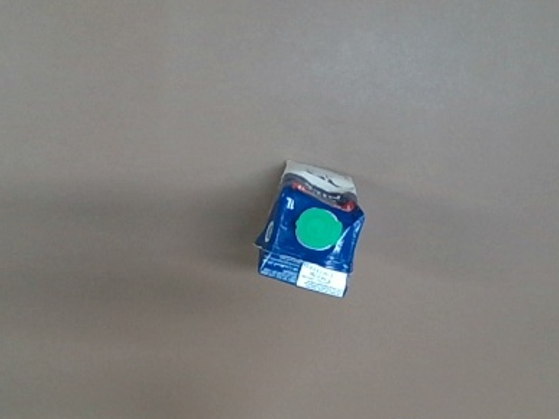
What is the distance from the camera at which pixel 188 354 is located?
665 millimetres

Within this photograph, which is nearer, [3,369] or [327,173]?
[327,173]

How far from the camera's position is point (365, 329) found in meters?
0.66

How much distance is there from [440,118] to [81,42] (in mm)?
402

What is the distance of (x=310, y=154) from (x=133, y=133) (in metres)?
0.20

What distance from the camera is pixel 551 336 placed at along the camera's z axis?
2.157 ft

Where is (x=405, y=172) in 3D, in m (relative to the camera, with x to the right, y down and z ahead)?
(0.141, -0.041, 0.629)

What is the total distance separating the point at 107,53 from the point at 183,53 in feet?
0.28

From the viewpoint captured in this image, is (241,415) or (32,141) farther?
(241,415)

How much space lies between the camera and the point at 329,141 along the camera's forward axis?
625 mm

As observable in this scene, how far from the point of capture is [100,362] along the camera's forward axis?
2.189 feet

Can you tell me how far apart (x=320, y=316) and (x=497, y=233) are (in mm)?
223

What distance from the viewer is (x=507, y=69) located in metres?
0.61

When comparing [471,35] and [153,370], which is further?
[153,370]

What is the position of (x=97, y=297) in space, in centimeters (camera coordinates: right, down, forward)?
(-21.7, 10.5, 65.4)

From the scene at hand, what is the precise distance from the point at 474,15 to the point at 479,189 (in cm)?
18.7

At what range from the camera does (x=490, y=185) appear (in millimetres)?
630

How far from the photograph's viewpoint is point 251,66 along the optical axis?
612mm

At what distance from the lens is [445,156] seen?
2.053ft

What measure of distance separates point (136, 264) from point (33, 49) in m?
0.26

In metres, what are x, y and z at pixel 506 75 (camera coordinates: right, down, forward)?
(0.245, -0.145, 0.612)
